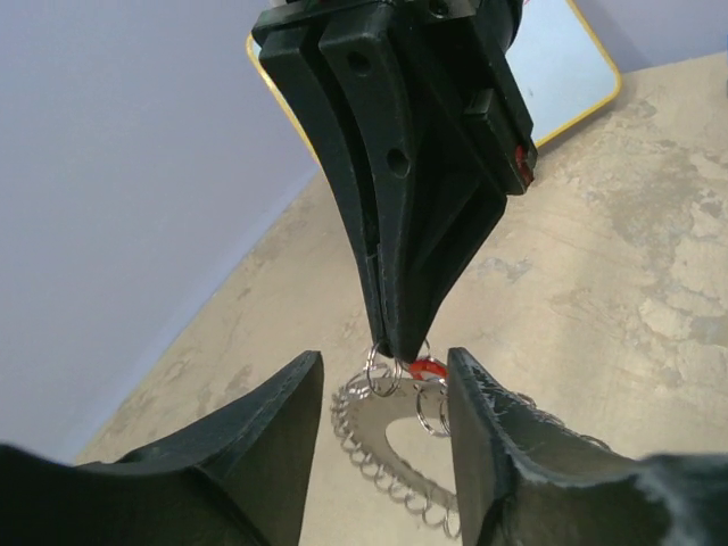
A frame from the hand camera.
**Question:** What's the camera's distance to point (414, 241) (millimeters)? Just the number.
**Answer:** 182

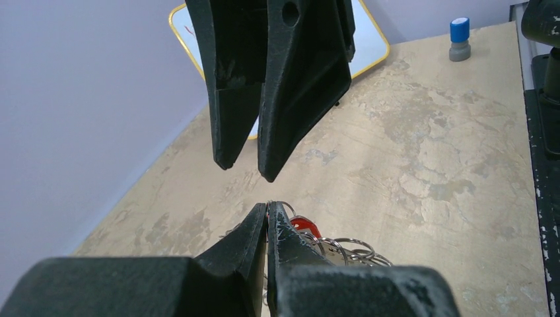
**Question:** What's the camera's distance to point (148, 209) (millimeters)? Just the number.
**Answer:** 550

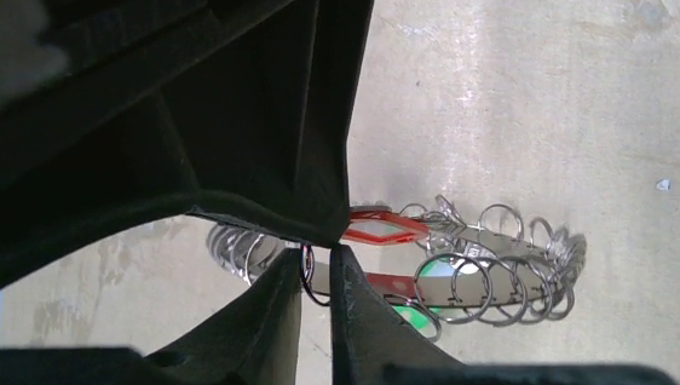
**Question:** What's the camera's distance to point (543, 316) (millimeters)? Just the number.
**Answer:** 248

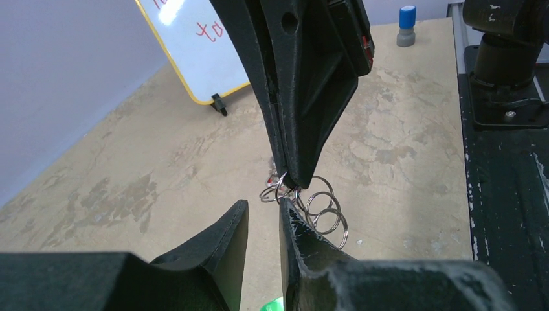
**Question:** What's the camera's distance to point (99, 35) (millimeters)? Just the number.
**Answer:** 641

